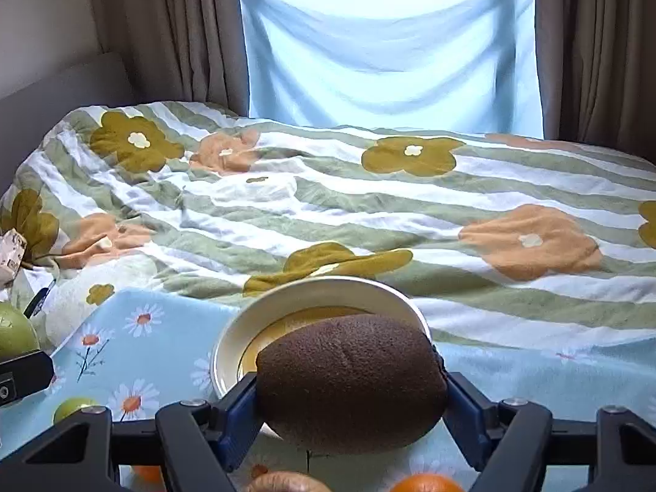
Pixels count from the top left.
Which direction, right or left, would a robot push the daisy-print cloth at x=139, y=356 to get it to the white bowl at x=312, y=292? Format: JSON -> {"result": "right"}
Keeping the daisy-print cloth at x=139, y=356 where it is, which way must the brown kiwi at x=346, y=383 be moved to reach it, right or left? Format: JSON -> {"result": "left"}
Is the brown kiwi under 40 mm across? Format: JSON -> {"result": false}
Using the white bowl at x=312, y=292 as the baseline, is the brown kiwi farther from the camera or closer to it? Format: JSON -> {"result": "closer"}
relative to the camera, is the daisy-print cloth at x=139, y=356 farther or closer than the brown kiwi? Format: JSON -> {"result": "farther"}
